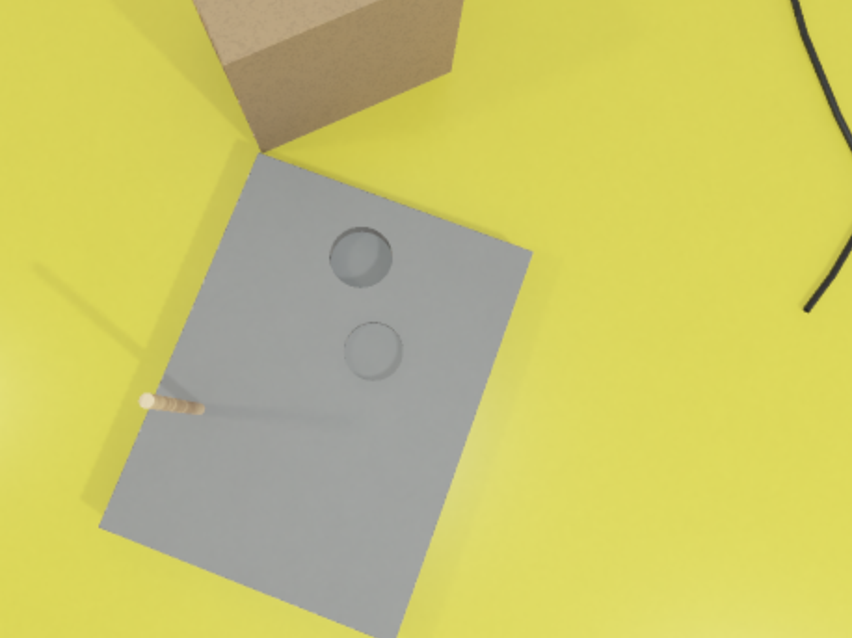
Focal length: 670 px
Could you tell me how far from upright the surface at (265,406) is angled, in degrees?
~90°
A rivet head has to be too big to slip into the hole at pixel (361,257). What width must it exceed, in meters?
~0.028 m
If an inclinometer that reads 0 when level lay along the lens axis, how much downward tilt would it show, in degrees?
~79°
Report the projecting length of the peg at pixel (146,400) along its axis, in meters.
~0.064 m
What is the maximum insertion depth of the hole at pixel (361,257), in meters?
~0.008 m
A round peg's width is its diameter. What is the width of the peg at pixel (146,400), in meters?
~0.005 m
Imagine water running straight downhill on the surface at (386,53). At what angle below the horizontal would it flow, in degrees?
~90°
